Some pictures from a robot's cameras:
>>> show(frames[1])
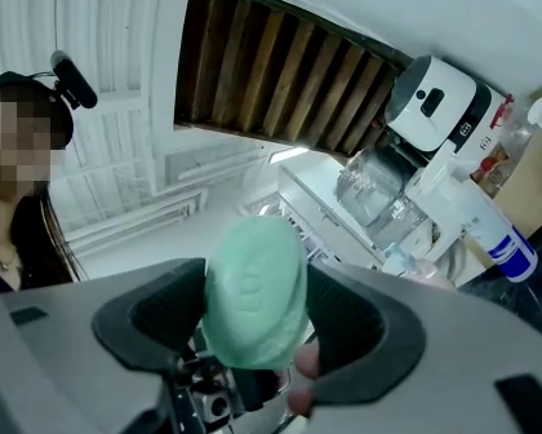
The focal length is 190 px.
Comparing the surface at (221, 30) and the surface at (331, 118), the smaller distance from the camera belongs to the surface at (221, 30).
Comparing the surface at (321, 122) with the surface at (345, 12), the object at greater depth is the surface at (321, 122).
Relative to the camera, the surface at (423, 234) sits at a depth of 94.5 cm.
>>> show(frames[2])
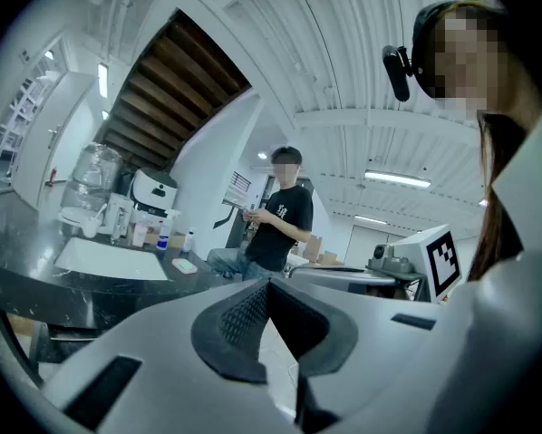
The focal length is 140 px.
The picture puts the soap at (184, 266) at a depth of 59.1 cm.
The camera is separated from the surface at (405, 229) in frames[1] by 124.9 cm.
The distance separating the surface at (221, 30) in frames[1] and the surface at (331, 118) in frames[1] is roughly 141.2 cm.
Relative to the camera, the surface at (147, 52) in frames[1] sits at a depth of 87.0 cm.
